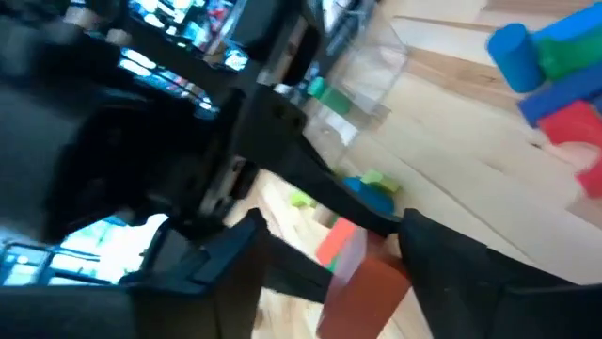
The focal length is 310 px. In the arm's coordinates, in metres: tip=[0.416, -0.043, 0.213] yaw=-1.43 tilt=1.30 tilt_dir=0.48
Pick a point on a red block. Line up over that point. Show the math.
Red block: pixel (574, 125)
Where the gripper would land: (361, 240)
Error right in the image ≈ 0.088 m
Error up in the image ≈ 0.113 m
Image right, in the arm's axes = (cos(yaw), sin(yaw)) = (cos(-1.43), sin(-1.43)) = (0.140, -0.990)
Image up, in the arm's axes = (-sin(yaw), cos(yaw)) = (0.990, 0.140)
Move = error right · image right + error up · image up = 0.088 · (0.140, -0.990) + 0.113 · (0.990, 0.140) = (0.124, -0.071) m
New position = tip + move = (0.416, -0.043) + (0.124, -0.071) = (0.540, -0.114) m
Length of the move = √(0.124² + (-0.071)²) = 0.143 m
Lined up to begin with (within 0.02 m)? 0.143 ≥ 0.02, so no
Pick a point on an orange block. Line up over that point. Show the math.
Orange block: pixel (326, 252)
Where the gripper would land: (361, 240)
Error right in the image ≈ -0.158 m
Error up in the image ≈ 0.118 m (measured in the arm's xy plane; from this camera angle, the point appears below the landing spot)
Image right, in the arm's axes = (cos(yaw), sin(yaw)) = (cos(-1.43), sin(-1.43)) = (0.140, -0.990)
Image up, in the arm's axes = (-sin(yaw), cos(yaw)) = (0.990, 0.140)
Move = error right · image right + error up · image up = -0.158 · (0.140, -0.990) + 0.118 · (0.990, 0.140) = (0.095, 0.173) m
New position = tip + move = (0.416, -0.043) + (0.095, 0.173) = (0.511, 0.130) m
Length of the move = √(0.095² + 0.173²) = 0.197 m
Lined up to begin with (within 0.02 m)? 0.197 ≥ 0.02, so no
